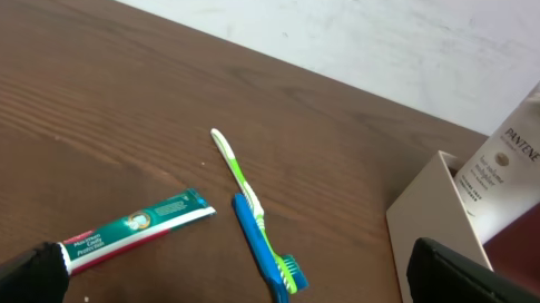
Prompt: Once the picture is rotated 180 degrees, which would have the smaller top-origin y pixel value, the white Pantene tube near (527, 162) or the toothpaste tube near (100, 243)?
Response: The toothpaste tube

Prompt: If we keep only the pixel columns to the right of the toothpaste tube near (100, 243)'s center, is the white Pantene tube near (527, 162)'s center kept?
Response: Yes

Prompt: To avoid crossing, the arm entering from the image's right edge should take which object, the toothpaste tube near (100, 243) or the white Pantene tube near (527, 162)?
Response: The white Pantene tube

Prompt: Tearing strips off a print of this image starting at its top, which of the toothbrush near (291, 274) or the white Pantene tube near (527, 162) is torn away first?
Response: The white Pantene tube

